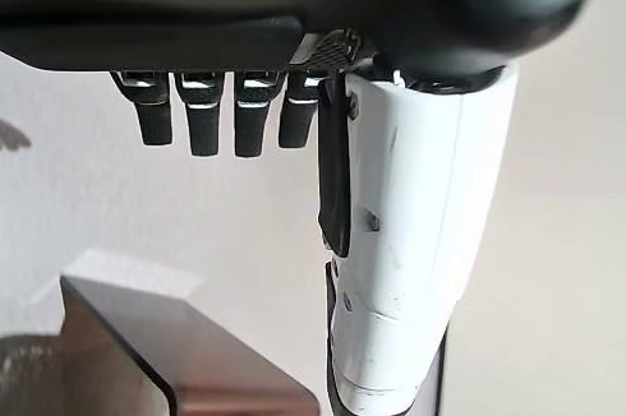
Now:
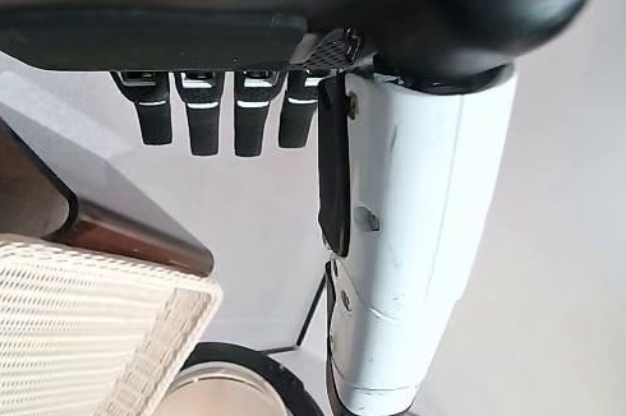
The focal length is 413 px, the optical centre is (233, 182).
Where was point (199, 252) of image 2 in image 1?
[300, 397]
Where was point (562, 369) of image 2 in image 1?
out of view
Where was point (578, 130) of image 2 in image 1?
out of view
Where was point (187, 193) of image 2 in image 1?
[269, 309]
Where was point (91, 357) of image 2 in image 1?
out of view
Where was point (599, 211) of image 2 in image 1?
out of view
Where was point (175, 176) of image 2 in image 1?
[255, 296]
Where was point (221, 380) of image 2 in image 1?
out of view
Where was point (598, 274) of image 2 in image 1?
out of view
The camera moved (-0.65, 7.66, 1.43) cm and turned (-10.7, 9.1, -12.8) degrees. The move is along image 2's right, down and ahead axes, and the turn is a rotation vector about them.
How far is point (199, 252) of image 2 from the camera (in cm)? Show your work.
Match in image 1: (300, 397)
Lens distortion: small
Without the rotation = (300, 397) rotated by (10.7, -9.1, 12.8) degrees = (195, 308)
Parallax in y = 308 - 252 = 56 px
Pixels from centre = 308 - 182 = 126 px
Depth = (focal length * move down - pixels from centre * move ahead) / parallax = (413 * 7.66 - 126 * 1.43) / 56 = (3163.58 - 180.18) / 56 = 2983.4 / 56 = 53.3 cm
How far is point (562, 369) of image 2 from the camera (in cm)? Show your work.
Match in image 1: out of view, so can't triangulate
Depth by eye ~ 123.8 cm
